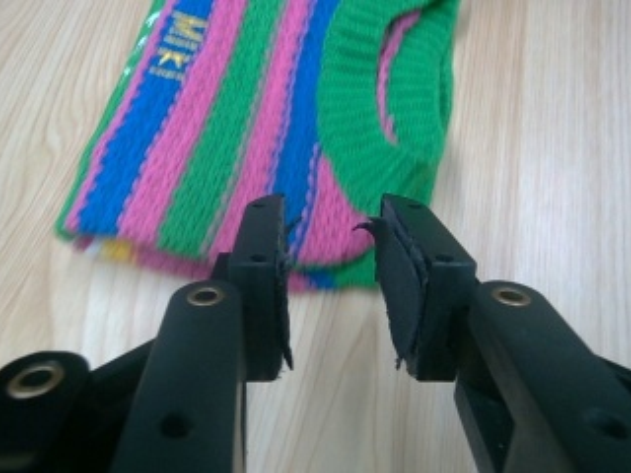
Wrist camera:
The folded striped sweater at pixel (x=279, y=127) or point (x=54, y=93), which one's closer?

The folded striped sweater at pixel (x=279, y=127)

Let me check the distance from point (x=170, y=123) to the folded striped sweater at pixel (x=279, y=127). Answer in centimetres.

5 cm

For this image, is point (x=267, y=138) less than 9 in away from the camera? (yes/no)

Yes

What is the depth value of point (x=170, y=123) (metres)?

0.18 m

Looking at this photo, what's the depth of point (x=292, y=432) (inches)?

5 in

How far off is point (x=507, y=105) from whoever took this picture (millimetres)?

167 mm

